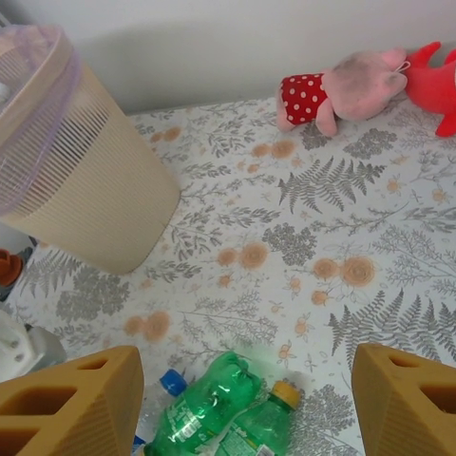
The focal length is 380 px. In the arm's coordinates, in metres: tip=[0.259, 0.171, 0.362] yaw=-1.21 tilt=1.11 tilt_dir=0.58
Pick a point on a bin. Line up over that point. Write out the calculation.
Bin: at (54, 180)
Where the gripper would land: (391, 449)
Error right in the image: about -0.302 m
Error up in the image: about 0.270 m
Image right, in the arm's axes = (cos(yaw), sin(yaw)) = (cos(-1.21), sin(-1.21)) = (0.353, -0.936)
Image up, in the arm's axes = (-sin(yaw), cos(yaw)) = (0.936, 0.353)
Move = error right * image right + error up * image up = -0.302 * (0.353, -0.936) + 0.270 * (0.936, 0.353) = (0.146, 0.378) m
Goal = tip + move = (0.259, 0.171) + (0.146, 0.378) = (0.405, 0.549) m
Distance to move = sqrt(0.146^2 + 0.378^2) = 0.405 m
Lined up before moving (within 0.02 m)? 0.405 >= 0.02, so no
